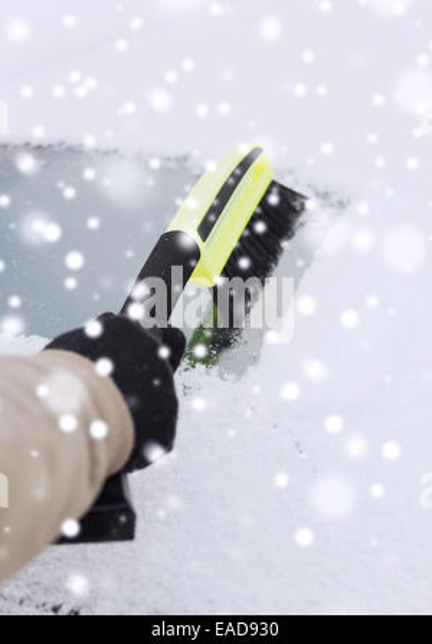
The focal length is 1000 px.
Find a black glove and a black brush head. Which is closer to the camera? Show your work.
Black glove: pixel (137, 377), depth ≈ 70.3 cm
Black brush head: pixel (261, 245), depth ≈ 109.1 cm
Comparison: 70.3 < 109.1
Closer: black glove
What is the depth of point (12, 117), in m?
1.237
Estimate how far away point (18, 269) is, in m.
1.076
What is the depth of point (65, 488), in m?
0.622
